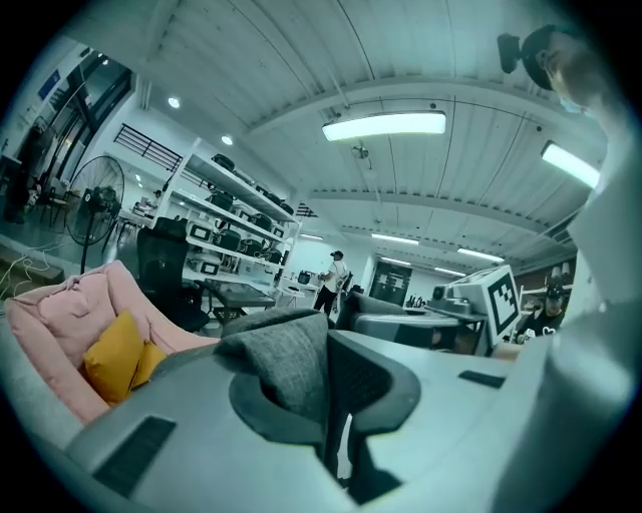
**What depth would a depth sensor at the camera report for point x=287, y=206 in cm?**
266cm

**Need to know the nearer one: point x=302, y=156 or point x=200, y=275.**
point x=200, y=275

**Point x=235, y=246 — depth in cm?**
189cm

**Point x=261, y=302 is further than point x=412, y=341 by how much in cm?**
137cm

